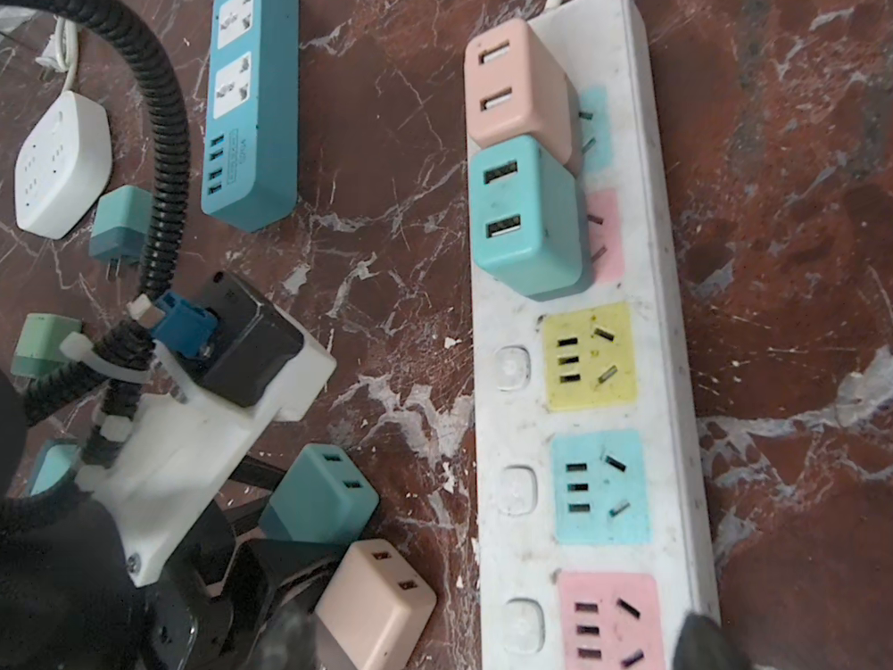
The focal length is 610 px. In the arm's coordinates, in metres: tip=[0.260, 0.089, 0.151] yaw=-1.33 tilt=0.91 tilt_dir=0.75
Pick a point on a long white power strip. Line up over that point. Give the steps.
Long white power strip: pixel (512, 425)
Spot straight below the gripper: (676, 568)
Offset right in the image ≈ -0.057 m
Offset up in the image ≈ 0.044 m
Image right, in the arm's axes = (cos(yaw), sin(yaw)) = (cos(-1.33), sin(-1.33)) = (0.238, -0.971)
Image up, in the arm's axes = (-sin(yaw), cos(yaw)) = (0.971, 0.238)
Move = offset right × image right + offset up × image up = -0.057 × (0.238, -0.971) + 0.044 × (0.971, 0.238) = (0.029, 0.066) m
Goal = tip + move = (0.260, 0.089) + (0.029, 0.066) = (0.289, 0.155) m
Length of the move = √(0.029² + 0.066²) = 0.072 m
Lined up before moving (within 0.02 m)? 0.072 ≥ 0.02, so no
